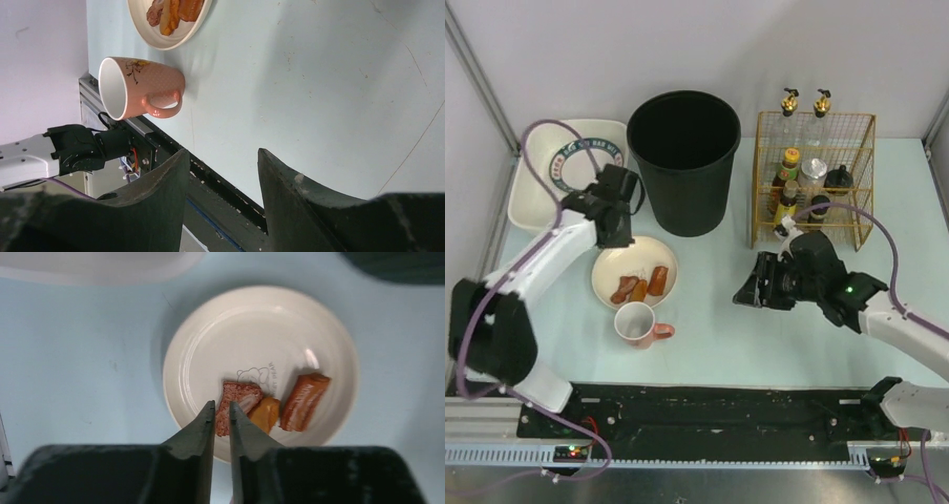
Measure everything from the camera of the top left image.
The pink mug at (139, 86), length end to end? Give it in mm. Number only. 120
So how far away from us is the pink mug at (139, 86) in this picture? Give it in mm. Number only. 280
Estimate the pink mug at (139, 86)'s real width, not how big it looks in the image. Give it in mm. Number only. 72
